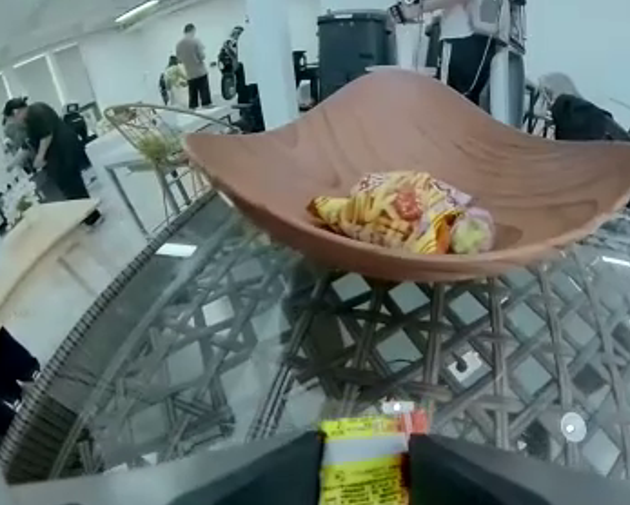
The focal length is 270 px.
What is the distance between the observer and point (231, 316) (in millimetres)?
188

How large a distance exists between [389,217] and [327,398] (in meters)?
0.106

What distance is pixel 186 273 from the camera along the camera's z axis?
0.754 ft

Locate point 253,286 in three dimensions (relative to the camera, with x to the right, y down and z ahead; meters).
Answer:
(-0.047, 0.024, 0.207)

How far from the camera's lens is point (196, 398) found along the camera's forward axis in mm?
145

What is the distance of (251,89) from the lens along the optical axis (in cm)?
262.9

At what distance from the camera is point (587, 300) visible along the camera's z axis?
0.140m

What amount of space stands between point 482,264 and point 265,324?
0.458 ft

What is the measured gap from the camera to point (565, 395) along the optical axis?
0.327ft

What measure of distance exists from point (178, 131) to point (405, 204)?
4.408 feet

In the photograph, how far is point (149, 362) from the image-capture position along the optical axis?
0.557ft

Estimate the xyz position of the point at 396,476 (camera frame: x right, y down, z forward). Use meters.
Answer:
(0.028, 0.084, 0.078)

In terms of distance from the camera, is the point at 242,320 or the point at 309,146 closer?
the point at 242,320

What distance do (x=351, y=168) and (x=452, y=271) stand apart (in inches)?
6.76

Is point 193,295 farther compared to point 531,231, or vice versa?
point 193,295

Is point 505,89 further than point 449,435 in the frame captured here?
Yes

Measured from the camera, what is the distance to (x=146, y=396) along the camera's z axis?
150mm

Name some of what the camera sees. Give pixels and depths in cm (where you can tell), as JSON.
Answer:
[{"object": "small yellow packet", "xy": [362, 469], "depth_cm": 8.1}, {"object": "orange snack packet", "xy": [400, 209], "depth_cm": 15.0}, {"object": "glass-topped wicker table", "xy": [610, 373]}, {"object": "brown wooden bowl", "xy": [420, 155], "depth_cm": 22.8}]
